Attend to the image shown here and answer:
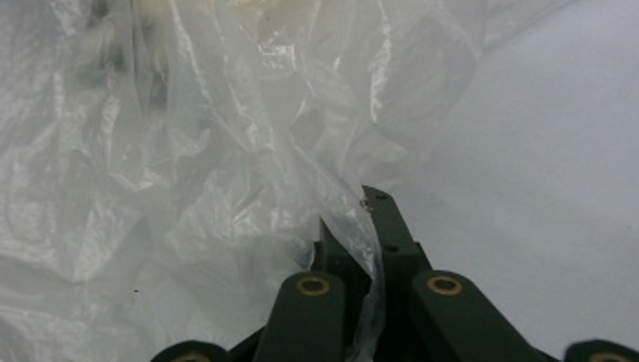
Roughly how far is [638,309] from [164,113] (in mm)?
172

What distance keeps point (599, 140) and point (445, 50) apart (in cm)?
5.9

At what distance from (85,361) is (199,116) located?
0.292ft

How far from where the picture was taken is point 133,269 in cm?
13.6

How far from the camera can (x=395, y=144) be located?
0.13 meters

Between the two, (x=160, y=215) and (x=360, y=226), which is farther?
(x=160, y=215)

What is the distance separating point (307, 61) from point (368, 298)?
0.280 feet

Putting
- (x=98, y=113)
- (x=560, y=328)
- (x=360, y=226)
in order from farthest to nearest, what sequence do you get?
(x=98, y=113), (x=560, y=328), (x=360, y=226)

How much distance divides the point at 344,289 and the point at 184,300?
82mm

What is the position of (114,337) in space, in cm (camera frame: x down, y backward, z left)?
(5.2, -13.1, 6.8)

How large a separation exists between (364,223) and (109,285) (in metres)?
0.10

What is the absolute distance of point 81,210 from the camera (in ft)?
0.49

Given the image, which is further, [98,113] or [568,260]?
[98,113]

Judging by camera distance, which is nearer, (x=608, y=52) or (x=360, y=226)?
(x=360, y=226)

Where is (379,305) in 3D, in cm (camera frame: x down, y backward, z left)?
(2.4, -7.7, -1.2)

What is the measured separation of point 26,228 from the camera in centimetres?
14.9

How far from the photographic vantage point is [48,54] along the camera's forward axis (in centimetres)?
16.9

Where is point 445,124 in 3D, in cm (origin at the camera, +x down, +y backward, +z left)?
(-1.9, -13.2, -4.1)

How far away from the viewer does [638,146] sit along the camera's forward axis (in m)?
0.13

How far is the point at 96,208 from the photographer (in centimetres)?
14.7

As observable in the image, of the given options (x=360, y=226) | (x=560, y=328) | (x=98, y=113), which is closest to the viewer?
(x=360, y=226)

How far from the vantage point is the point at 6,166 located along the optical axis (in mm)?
161

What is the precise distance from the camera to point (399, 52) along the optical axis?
0.424 ft
